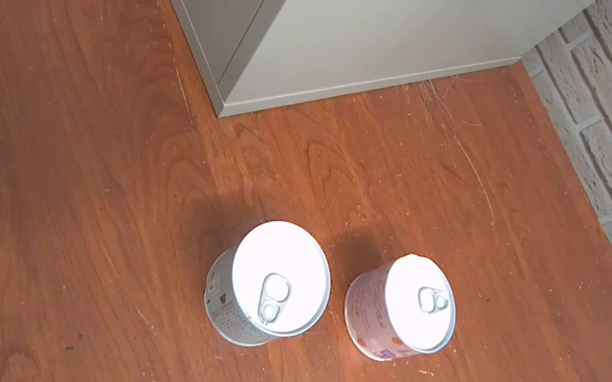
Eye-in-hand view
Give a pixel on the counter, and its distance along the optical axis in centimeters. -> (440,169), 53.1 cm
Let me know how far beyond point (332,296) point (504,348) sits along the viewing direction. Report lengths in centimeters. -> 7.8 cm
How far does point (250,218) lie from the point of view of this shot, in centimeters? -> 39.2 cm
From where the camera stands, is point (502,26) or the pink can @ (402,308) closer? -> the pink can @ (402,308)
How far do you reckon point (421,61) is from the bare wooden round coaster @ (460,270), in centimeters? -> I don't see the bare wooden round coaster anywhere in the frame.
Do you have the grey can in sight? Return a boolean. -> true
